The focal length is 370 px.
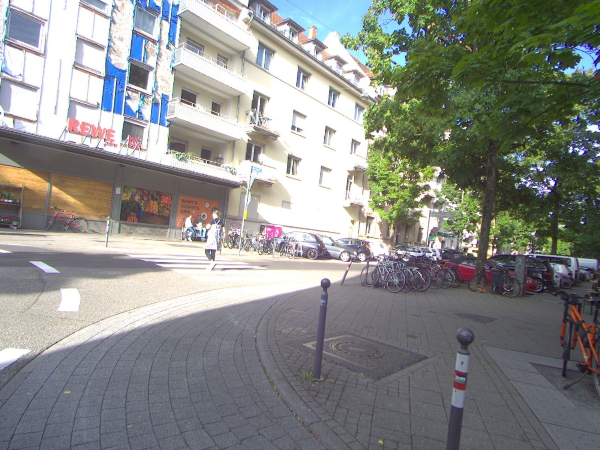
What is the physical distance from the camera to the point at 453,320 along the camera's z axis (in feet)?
23.6

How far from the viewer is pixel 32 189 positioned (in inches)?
635

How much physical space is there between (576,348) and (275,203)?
2337cm

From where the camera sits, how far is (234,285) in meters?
8.96

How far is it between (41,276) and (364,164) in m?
29.3

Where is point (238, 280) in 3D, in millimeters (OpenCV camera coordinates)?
(-1655, 1445, 10017)

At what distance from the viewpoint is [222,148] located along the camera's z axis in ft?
78.7

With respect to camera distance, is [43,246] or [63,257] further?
[43,246]

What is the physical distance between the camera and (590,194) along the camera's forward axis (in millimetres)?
30280

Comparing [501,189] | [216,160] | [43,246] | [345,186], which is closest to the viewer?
[43,246]

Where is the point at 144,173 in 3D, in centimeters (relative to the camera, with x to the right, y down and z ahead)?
(-815, -257, 1965)

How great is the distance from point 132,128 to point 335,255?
13.3 metres

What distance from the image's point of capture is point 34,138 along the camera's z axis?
14.5 meters

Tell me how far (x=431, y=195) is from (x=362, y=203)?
1472 cm

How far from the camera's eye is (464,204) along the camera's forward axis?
41.8 meters

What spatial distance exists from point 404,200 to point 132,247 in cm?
2130

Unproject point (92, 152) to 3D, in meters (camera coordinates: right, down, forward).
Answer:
(-8.87, -2.97, 16.18)

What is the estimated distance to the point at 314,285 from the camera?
10917mm

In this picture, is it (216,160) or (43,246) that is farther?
(216,160)

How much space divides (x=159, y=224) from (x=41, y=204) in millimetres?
5464

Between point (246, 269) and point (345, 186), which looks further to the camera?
point (345, 186)

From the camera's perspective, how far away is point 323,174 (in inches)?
1232

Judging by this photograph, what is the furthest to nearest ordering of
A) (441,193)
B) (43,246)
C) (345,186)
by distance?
(441,193), (345,186), (43,246)
